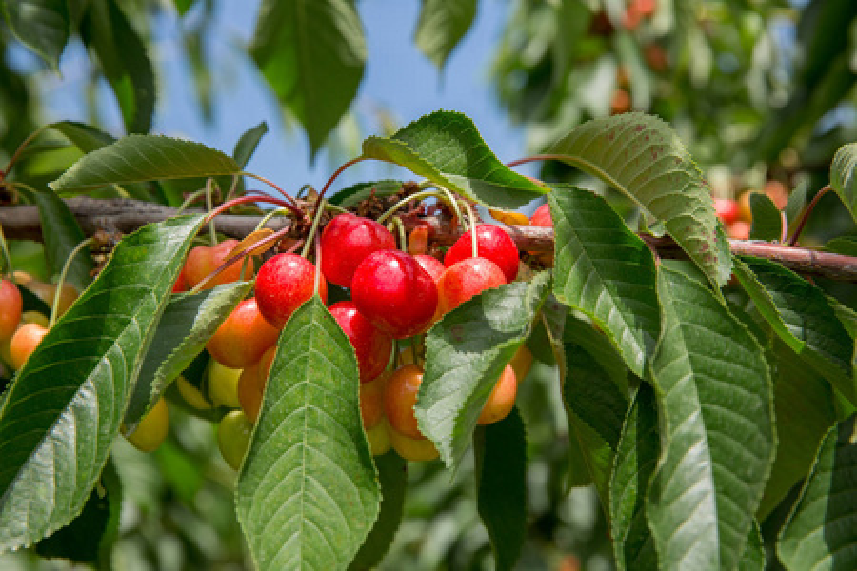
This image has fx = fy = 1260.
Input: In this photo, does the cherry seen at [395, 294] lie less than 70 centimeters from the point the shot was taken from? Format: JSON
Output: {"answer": true}
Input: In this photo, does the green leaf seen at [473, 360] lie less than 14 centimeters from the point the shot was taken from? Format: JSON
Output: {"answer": false}
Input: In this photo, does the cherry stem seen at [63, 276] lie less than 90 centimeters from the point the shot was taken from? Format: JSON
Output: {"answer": true}
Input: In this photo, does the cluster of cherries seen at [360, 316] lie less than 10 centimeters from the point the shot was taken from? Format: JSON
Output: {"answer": false}
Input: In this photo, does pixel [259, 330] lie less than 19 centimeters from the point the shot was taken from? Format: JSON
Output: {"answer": false}
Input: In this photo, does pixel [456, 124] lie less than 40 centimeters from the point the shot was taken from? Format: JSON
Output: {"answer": true}
